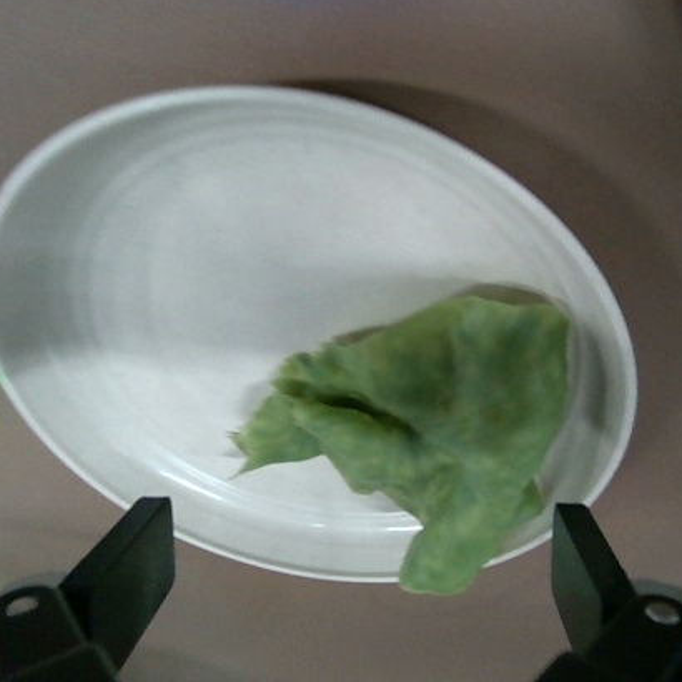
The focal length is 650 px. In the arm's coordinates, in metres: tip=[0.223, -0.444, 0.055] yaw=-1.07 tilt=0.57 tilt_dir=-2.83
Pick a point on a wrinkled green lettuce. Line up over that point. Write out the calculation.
Wrinkled green lettuce: pixel (433, 416)
Going straight down, the gripper lands at: (385, 412)
Error right in the picture ≈ 0.015 m
Error up in the picture ≈ 0.003 m
Picture right, in the arm's axes = (cos(yaw), sin(yaw)) = (cos(-1.07), sin(-1.07)) = (0.480, -0.877)
Picture up, in the arm's axes = (-sin(yaw), cos(yaw)) = (0.877, 0.480)
Move = error right × picture right + error up × picture up = 0.015 × (0.480, -0.877) + 0.003 × (0.877, 0.480) = (0.010, -0.012) m
Target = tip + move = (0.223, -0.444) + (0.010, -0.012) = (0.233, -0.456) m
Distance to move = √(0.010² + (-0.012)²) = 0.016 m
Lined up to begin with (within 0.02 m)? 0.016 < 0.02, so yes
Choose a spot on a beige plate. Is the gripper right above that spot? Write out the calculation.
Beige plate: pixel (168, 266)
Going straight down, the gripper lands at: (385, 412)
Error right in the picture ≈ -0.069 m
Error up in the picture ≈ 0.035 m
Picture right, in the arm's axes = (cos(yaw), sin(yaw)) = (cos(-1.07), sin(-1.07)) = (0.480, -0.877)
Picture up, in the arm's axes = (-sin(yaw), cos(yaw)) = (0.877, 0.480)
Move = error right × picture right + error up × picture up = -0.069 × (0.480, -0.877) + 0.035 × (0.877, 0.480) = (-0.002, 0.077) m
Target = tip + move = (0.223, -0.444) + (-0.002, 0.077) = (0.221, -0.367) m
Distance to move = √((-0.002)² + 0.077²) = 0.077 m
Lined up (within 0.02 m)? 0.077 ≥ 0.02, so no
